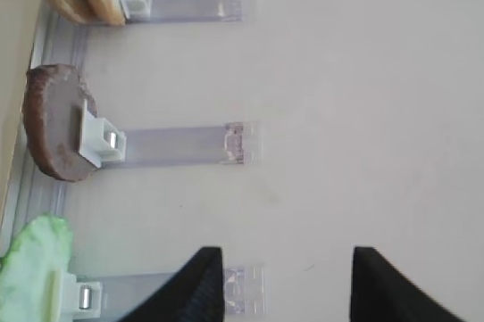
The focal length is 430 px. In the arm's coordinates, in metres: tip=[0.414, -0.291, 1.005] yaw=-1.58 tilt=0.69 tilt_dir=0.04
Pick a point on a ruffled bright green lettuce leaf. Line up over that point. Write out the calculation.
Ruffled bright green lettuce leaf: pixel (31, 290)
Where the gripper would land: (296, 308)
Error right in the image: about -0.161 m
Error up in the image: about 0.008 m
Image right, in the arm's axes = (cos(yaw), sin(yaw)) = (cos(-1.58), sin(-1.58)) = (-0.009, -1.000)
Image up, in the arm's axes = (-sin(yaw), cos(yaw)) = (1.000, -0.009)
Move = error right * image right + error up * image up = -0.161 * (-0.009, -1.000) + 0.008 * (1.000, -0.009) = (0.009, 0.161) m
Goal = tip + move = (0.414, -0.291) + (0.009, 0.161) = (0.423, -0.130) m
Length of the move = sqrt(0.009^2 + 0.161^2) = 0.161 m
Lined up before the move (within 0.02 m)? 0.161 >= 0.02, so no
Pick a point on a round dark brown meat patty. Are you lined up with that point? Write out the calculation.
Round dark brown meat patty: pixel (54, 119)
Where the gripper would land: (296, 308)
Error right in the image: about -0.165 m
Error up in the image: about 0.121 m
Image right, in the arm's axes = (cos(yaw), sin(yaw)) = (cos(-1.58), sin(-1.58)) = (-0.009, -1.000)
Image up, in the arm's axes = (-sin(yaw), cos(yaw)) = (1.000, -0.009)
Move = error right * image right + error up * image up = -0.165 * (-0.009, -1.000) + 0.121 * (1.000, -0.009) = (0.122, 0.164) m
Goal = tip + move = (0.414, -0.291) + (0.122, 0.164) = (0.536, -0.127) m
Length of the move = sqrt(0.122^2 + 0.164^2) = 0.204 m
Lined up (within 0.02 m)? 0.204 >= 0.02, so no
